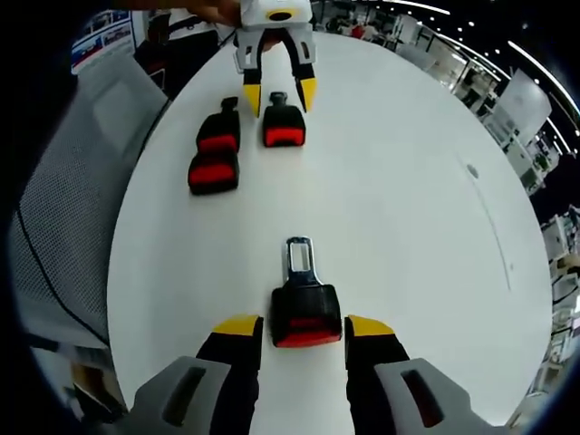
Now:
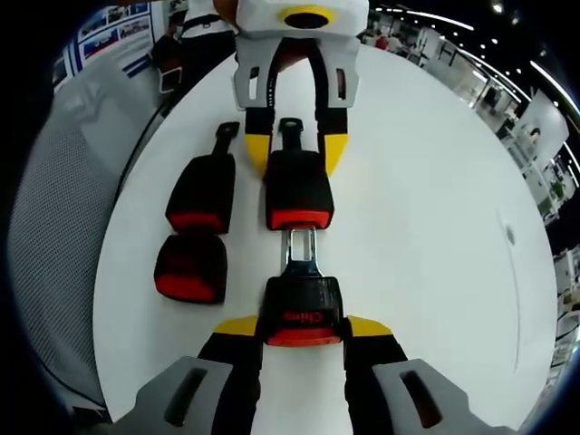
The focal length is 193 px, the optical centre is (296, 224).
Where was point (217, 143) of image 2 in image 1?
[223, 109]
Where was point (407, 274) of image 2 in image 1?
[371, 177]
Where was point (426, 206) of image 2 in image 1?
[384, 140]
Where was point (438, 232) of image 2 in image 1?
[396, 156]
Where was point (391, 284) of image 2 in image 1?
[359, 181]
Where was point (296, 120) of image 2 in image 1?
[281, 93]
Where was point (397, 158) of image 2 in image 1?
[359, 112]
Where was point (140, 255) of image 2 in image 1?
[166, 182]
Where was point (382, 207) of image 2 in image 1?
[347, 139]
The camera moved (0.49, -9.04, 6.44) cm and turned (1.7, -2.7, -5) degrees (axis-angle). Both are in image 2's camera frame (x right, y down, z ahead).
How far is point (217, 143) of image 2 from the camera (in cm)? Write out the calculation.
In image 1: (223, 109)
Lens distortion: too large to triangulate
Depth by eye ~ 20.1 cm
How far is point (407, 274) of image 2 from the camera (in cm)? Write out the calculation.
In image 1: (371, 177)
Lens distortion: too large to triangulate
Depth by eye ~ 15.5 cm
